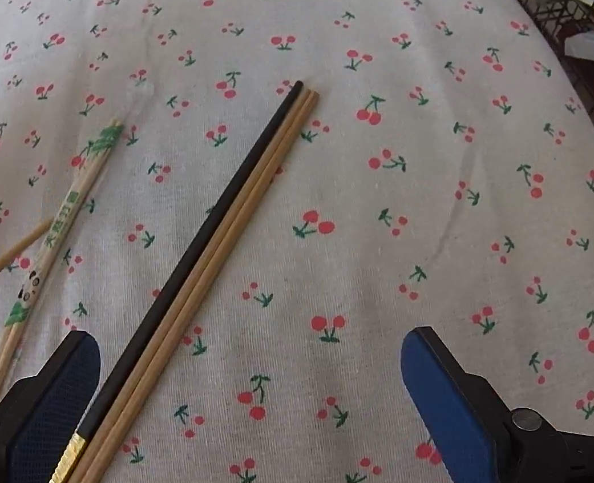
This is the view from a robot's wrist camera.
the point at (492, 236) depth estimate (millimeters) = 179
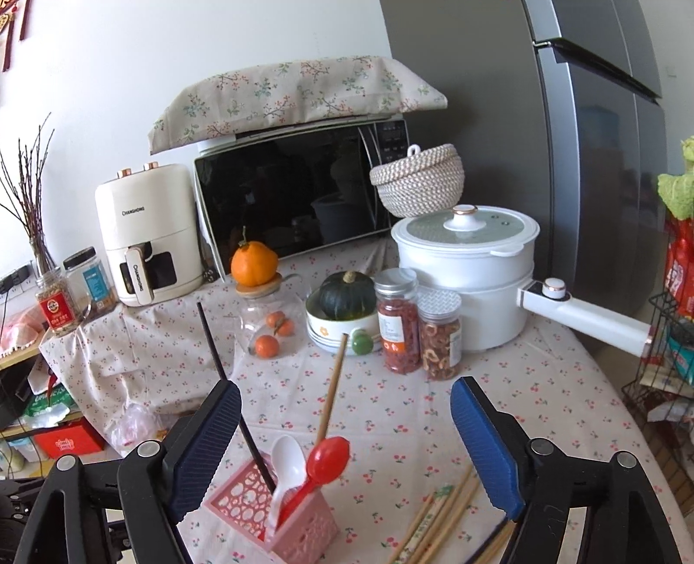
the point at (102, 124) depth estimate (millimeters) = 610
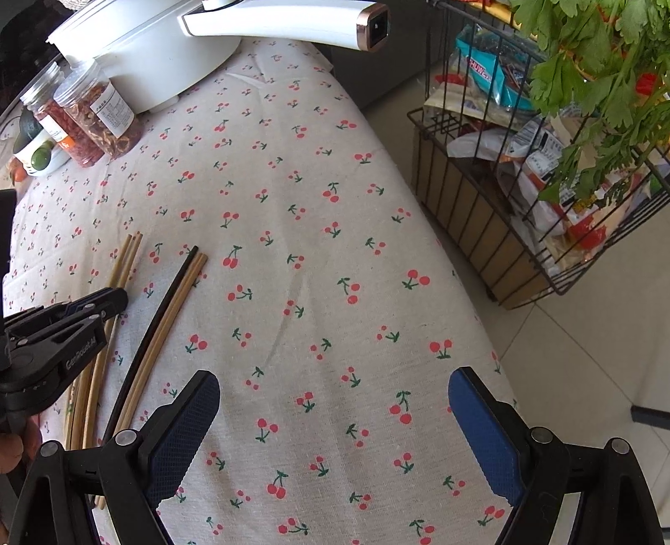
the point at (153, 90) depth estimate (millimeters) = 260
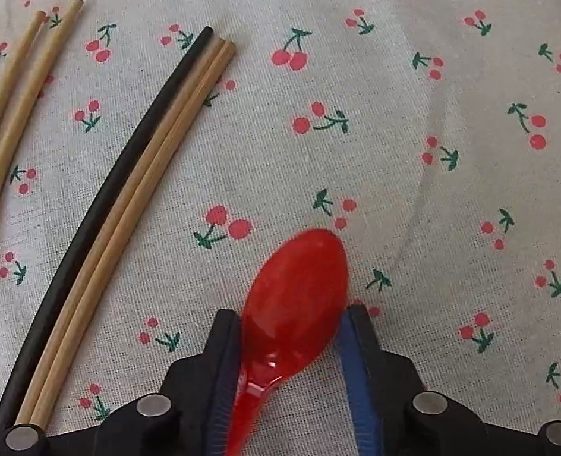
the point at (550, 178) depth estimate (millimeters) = 129
